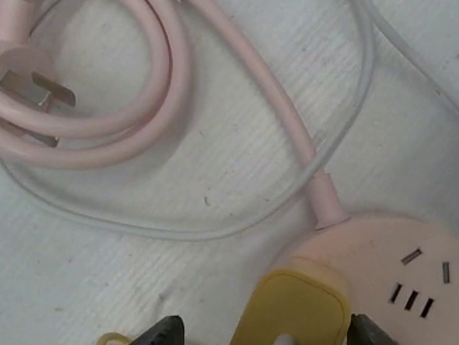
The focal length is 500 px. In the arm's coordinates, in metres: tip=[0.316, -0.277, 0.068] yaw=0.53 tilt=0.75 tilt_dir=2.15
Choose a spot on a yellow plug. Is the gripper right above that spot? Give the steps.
Yellow plug: pixel (289, 339)
Where the gripper would land: (267, 320)
Gap right in the picture: about 0.008 m
Gap up in the picture: about -0.001 m
Picture right, in the arm's axes = (cos(yaw), sin(yaw)) = (cos(0.53), sin(0.53)) = (0.863, 0.506)
Picture up, in the arm's axes = (-sin(yaw), cos(yaw)) = (-0.506, 0.863)
Move = gap right * picture right + gap up * picture up = 0.008 * (0.863, 0.506) + (-0.001) * (-0.506, 0.863) = (0.007, 0.003) m
Target = tip + move = (0.316, -0.277) + (0.007, 0.003) = (0.323, -0.274) m
Distance to move = sqrt(0.007^2 + 0.003^2) = 0.008 m
Lined up (within 0.02 m)? 0.008 < 0.02, so yes
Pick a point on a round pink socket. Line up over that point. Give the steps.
Round pink socket: pixel (439, 311)
Where the gripper would land: (267, 320)
Gap right in the picture: about 0.059 m
Gap up in the picture: about -0.003 m
Picture right, in the arm's axes = (cos(yaw), sin(yaw)) = (cos(0.53), sin(0.53)) = (0.863, 0.506)
Picture up, in the arm's axes = (-sin(yaw), cos(yaw)) = (-0.506, 0.863)
Move = gap right * picture right + gap up * picture up = 0.059 * (0.863, 0.506) + (-0.003) * (-0.506, 0.863) = (0.052, 0.027) m
Target = tip + move = (0.316, -0.277) + (0.052, 0.027) = (0.368, -0.250) m
Distance to move = sqrt(0.052^2 + 0.027^2) = 0.059 m
Lined up before moving (within 0.02 m)? 0.059 >= 0.02, so no
